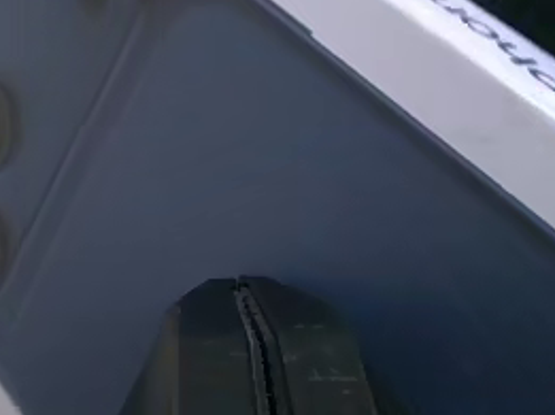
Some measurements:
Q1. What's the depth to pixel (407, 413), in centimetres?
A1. 7.9

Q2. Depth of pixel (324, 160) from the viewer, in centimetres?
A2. 9.9

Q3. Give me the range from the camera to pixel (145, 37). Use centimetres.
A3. 11.2

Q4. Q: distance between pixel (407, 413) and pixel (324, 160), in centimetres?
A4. 3.2

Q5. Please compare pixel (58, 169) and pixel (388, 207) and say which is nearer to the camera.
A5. pixel (388, 207)

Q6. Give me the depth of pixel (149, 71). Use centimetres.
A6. 11.2

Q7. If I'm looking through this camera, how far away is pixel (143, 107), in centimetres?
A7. 11.3

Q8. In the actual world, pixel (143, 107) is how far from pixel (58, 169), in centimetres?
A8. 1.9

